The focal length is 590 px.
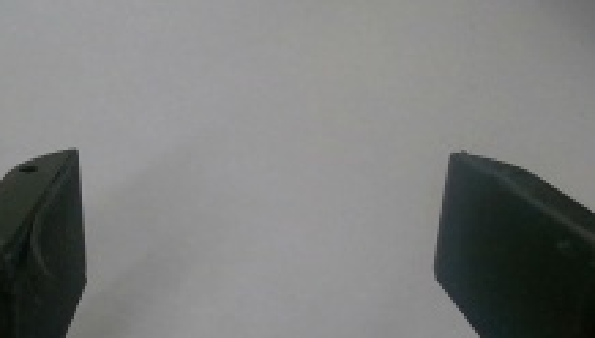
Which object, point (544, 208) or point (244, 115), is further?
point (244, 115)

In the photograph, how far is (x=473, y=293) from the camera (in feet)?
0.345

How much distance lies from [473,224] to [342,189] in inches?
3.62

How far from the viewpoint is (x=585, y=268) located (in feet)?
0.265

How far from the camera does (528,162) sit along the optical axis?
250mm

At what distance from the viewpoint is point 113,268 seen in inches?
5.78

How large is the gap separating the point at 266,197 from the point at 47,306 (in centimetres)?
10.6

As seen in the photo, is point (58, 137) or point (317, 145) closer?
point (58, 137)

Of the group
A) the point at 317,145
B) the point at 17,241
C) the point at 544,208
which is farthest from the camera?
the point at 317,145

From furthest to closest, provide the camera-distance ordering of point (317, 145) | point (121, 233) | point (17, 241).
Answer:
point (317, 145)
point (121, 233)
point (17, 241)

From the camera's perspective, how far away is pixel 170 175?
168 mm

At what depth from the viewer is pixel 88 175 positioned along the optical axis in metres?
0.156

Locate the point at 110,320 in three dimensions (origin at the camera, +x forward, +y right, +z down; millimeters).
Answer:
(140, -46, 37)

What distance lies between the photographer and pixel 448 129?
237mm

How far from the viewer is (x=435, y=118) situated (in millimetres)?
237

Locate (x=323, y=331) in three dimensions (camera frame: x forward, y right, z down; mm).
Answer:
(168, 7, 45)

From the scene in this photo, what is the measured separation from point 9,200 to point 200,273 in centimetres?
8.4

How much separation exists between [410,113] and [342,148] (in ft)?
0.131

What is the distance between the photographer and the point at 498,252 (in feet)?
0.323

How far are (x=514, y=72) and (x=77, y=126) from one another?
196 mm

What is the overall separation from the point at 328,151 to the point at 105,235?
83 mm

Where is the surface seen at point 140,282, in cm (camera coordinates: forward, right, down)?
(14.9, -4.1, 2.9)

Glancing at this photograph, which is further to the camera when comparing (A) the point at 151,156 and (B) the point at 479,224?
(A) the point at 151,156
